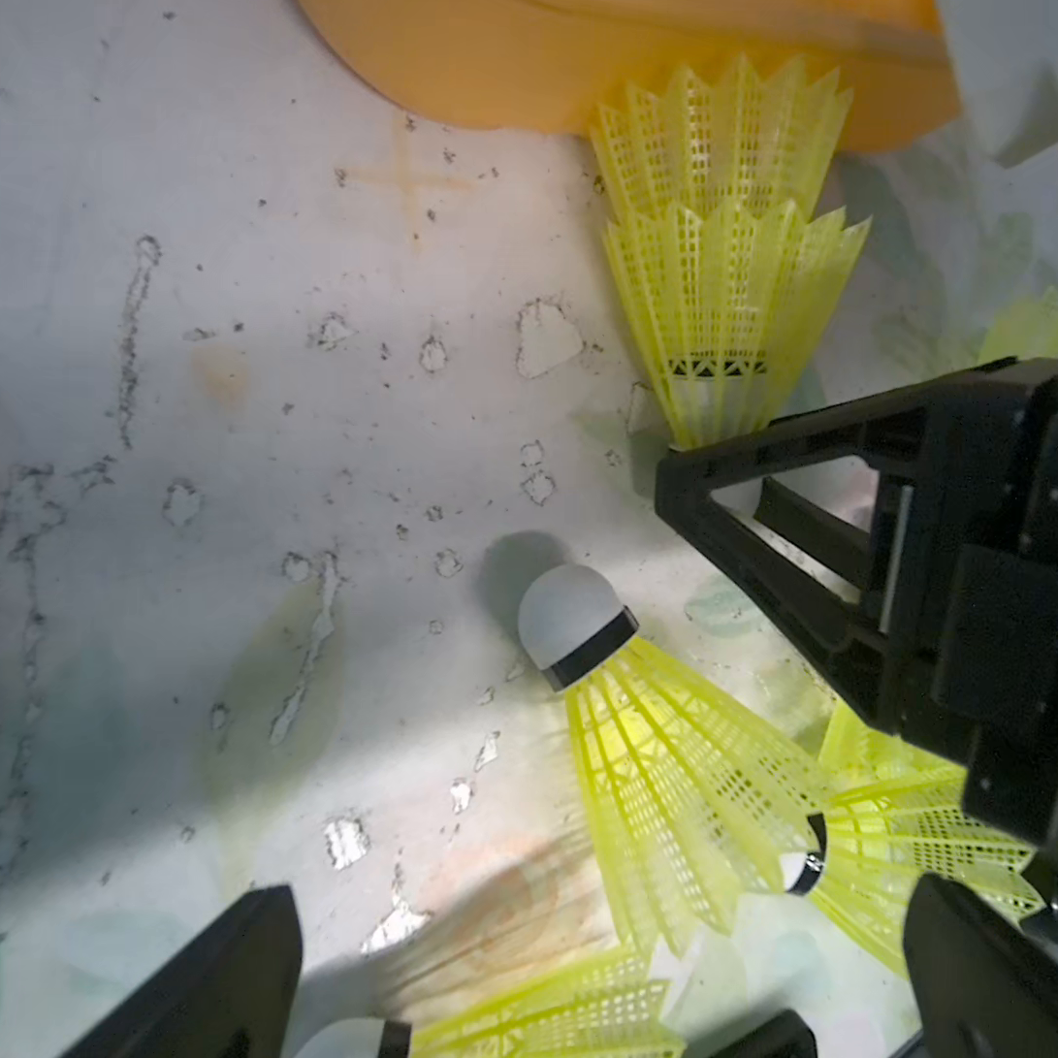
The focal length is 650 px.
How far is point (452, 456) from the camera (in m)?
0.162
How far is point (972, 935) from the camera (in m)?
0.077
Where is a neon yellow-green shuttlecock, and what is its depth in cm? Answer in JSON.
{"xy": [695, 146], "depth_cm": 15.1}
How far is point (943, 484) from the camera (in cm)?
10.2
